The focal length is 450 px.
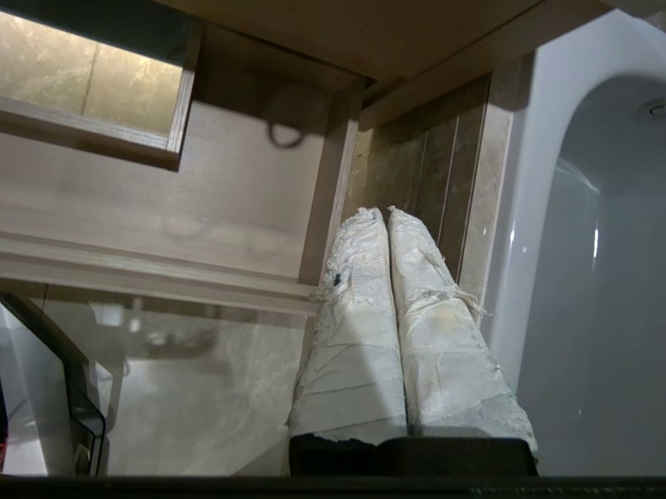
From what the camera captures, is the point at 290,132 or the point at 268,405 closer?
the point at 290,132

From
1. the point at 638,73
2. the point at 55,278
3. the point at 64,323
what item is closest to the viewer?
the point at 55,278

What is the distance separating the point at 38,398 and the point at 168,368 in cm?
31.6

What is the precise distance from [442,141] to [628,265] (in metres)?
0.737

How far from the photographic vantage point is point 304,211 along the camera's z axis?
0.866 m

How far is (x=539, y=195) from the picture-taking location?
2.052 ft

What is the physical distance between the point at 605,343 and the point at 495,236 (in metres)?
0.761

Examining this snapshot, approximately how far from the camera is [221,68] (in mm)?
796

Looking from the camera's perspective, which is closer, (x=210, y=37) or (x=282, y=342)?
(x=210, y=37)

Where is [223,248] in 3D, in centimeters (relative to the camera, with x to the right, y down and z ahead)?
(-19.6, -0.1, 81.1)

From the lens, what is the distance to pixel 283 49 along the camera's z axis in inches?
28.17

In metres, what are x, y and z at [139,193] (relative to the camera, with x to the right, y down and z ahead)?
(-0.321, -0.093, 0.754)

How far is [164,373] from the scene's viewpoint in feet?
3.349

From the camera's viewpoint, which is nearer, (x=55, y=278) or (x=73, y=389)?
(x=55, y=278)

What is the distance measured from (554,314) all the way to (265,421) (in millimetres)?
787

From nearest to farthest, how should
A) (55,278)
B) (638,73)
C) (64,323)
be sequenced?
(55,278) → (638,73) → (64,323)

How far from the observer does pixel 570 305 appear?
1.172 metres

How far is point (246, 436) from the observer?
1.101 metres

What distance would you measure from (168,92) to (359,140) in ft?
1.426

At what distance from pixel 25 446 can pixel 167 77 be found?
29.82 inches

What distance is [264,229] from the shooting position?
2.749ft

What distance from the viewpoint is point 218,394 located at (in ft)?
3.508

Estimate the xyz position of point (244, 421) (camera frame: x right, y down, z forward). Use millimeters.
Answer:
(-215, 421, 1097)
